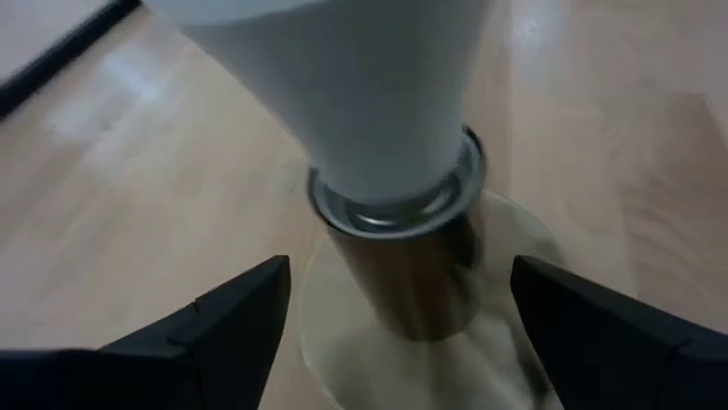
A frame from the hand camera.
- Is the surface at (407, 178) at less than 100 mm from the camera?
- yes
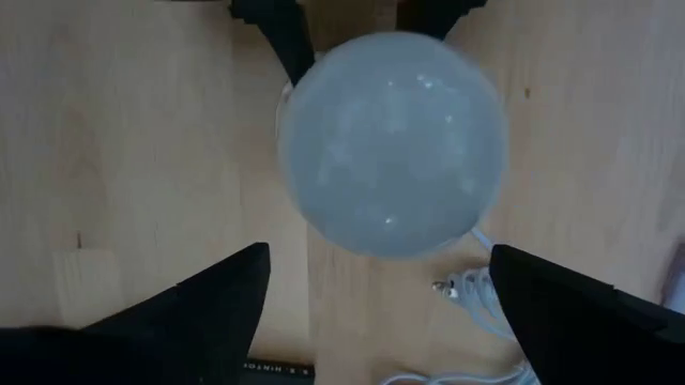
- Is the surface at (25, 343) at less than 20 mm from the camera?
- no
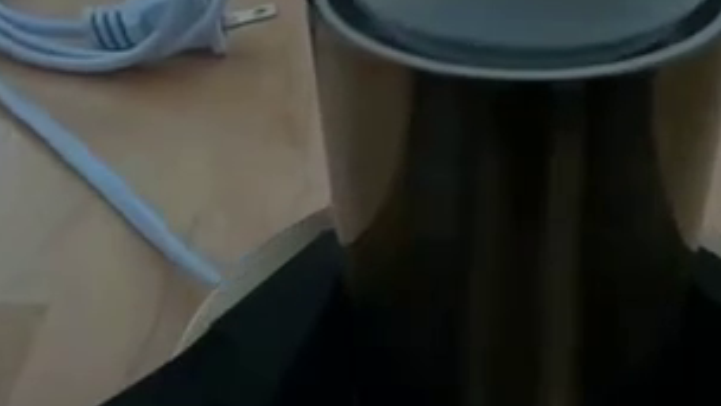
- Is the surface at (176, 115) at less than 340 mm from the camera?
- yes
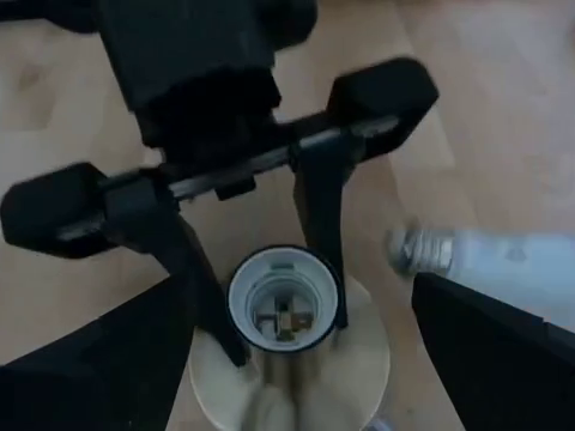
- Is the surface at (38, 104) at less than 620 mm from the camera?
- yes
